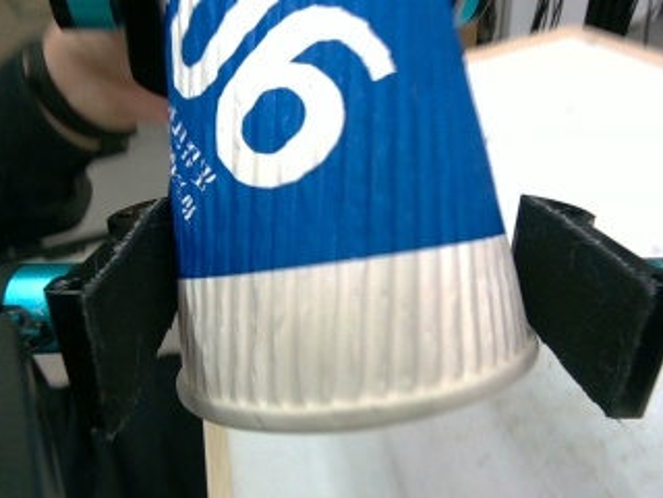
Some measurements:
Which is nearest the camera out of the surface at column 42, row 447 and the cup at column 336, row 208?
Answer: The surface at column 42, row 447.
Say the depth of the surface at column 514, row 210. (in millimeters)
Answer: Estimated at 354 mm.
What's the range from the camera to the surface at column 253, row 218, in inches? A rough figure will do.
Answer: 3 in or so.
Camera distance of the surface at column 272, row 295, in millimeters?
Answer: 74 mm from the camera.
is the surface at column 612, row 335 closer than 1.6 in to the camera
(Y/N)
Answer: N
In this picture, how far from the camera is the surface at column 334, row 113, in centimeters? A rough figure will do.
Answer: Roughly 7 cm from the viewpoint.
